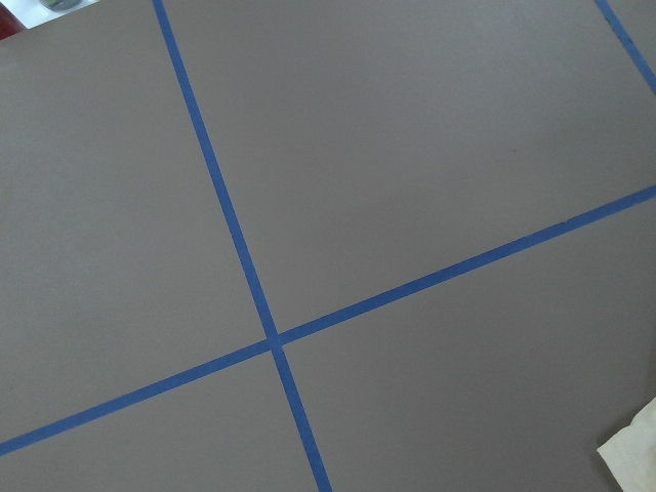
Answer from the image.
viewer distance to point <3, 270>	436 mm
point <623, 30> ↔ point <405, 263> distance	306 mm
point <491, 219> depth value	412 mm
